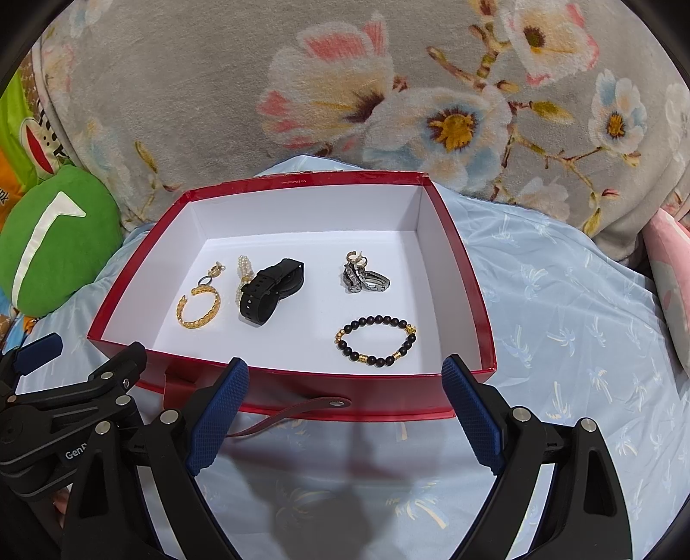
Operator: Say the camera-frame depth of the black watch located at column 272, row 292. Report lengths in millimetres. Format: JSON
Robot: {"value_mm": 267}
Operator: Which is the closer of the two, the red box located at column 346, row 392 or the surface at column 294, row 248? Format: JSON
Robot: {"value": "red box located at column 346, row 392"}
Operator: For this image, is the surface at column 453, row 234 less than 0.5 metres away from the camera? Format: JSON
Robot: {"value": true}
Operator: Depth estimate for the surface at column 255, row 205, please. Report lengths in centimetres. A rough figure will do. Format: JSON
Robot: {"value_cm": 33}
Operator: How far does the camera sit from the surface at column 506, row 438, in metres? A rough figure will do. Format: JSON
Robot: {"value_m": 0.06}
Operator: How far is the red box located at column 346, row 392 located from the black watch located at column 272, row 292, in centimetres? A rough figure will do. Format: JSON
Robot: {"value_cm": 15}
